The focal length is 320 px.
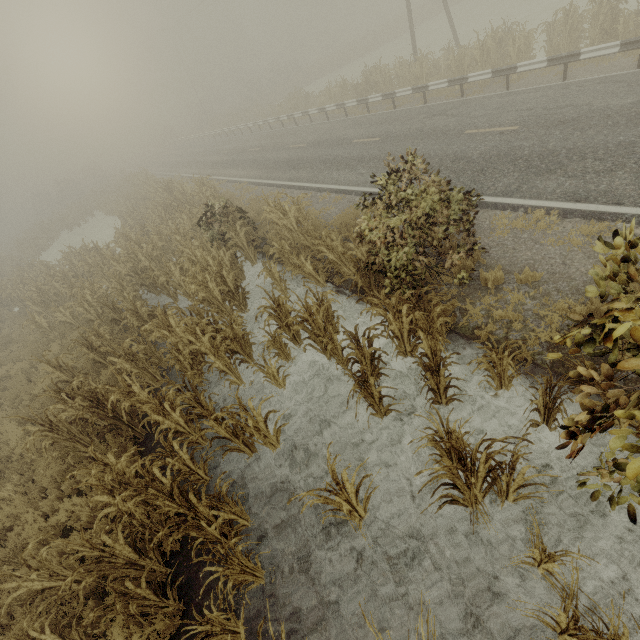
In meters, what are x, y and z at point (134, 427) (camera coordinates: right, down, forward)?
(-4.20, 2.44, 7.25)

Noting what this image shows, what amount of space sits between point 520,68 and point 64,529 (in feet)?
63.3

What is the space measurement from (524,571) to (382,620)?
5.77 feet

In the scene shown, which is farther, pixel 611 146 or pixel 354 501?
pixel 611 146

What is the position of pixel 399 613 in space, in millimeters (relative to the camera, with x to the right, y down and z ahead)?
(948, 3499, 3814)

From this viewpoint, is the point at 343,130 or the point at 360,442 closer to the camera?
the point at 360,442

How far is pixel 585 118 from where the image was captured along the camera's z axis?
8.70 meters

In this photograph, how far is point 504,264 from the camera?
6555 millimetres

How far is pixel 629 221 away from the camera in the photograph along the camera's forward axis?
601 cm

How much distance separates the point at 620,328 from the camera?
2160 millimetres

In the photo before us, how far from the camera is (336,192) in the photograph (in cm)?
1238

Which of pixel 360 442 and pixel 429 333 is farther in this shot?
pixel 360 442

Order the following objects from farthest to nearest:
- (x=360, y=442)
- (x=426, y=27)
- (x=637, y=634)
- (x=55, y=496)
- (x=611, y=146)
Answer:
(x=426, y=27) → (x=611, y=146) → (x=55, y=496) → (x=360, y=442) → (x=637, y=634)

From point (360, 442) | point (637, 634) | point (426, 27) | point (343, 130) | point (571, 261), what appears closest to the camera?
point (637, 634)

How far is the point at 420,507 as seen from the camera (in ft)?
14.8

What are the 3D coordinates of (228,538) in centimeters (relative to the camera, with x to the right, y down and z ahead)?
(-134, 320, 469)

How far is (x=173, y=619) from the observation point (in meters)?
4.39

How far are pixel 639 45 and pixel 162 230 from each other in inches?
683

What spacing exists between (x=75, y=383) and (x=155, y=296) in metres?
6.51
